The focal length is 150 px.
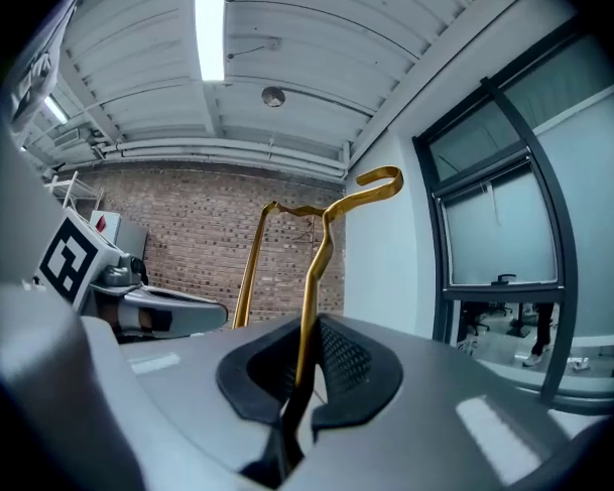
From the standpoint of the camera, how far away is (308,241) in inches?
73.45

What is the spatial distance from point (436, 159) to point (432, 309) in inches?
53.53

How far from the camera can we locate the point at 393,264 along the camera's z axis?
3.632 feet

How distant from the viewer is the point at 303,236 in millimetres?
1863

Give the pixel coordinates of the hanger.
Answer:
(315, 268)

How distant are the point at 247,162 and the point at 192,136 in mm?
887

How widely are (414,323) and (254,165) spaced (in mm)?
2329

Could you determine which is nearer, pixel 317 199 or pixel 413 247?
pixel 413 247

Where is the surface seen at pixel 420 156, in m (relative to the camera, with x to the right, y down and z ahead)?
(1.058, -0.830, 1.088)

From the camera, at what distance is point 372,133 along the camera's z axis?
1.30m

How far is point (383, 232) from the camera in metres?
1.26

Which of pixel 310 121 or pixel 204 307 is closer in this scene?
pixel 204 307

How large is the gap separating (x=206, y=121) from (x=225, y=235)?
1.30 m

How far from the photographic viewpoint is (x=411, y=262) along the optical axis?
0.94 metres

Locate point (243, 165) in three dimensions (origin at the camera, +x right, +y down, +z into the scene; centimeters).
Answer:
(-84.1, -103.5, 179.2)

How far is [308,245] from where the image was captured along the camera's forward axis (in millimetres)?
1857

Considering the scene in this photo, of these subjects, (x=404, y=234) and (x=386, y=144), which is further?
(x=386, y=144)

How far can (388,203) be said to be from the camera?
1221 millimetres
